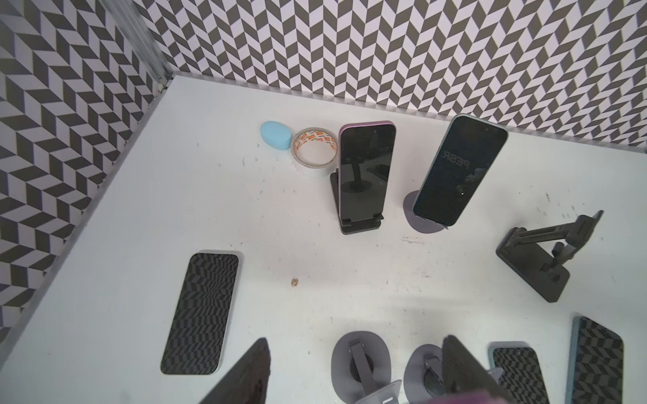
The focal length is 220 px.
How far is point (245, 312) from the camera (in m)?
0.32
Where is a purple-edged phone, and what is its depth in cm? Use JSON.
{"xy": [367, 139], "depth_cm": 27.5}
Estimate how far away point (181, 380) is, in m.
0.28
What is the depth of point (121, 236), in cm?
34.6
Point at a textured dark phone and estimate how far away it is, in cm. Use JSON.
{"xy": [196, 334], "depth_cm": 29.9}
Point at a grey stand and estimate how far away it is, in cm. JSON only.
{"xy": [425, 226], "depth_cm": 40.9}
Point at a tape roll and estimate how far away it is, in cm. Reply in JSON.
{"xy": [313, 149], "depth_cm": 45.0}
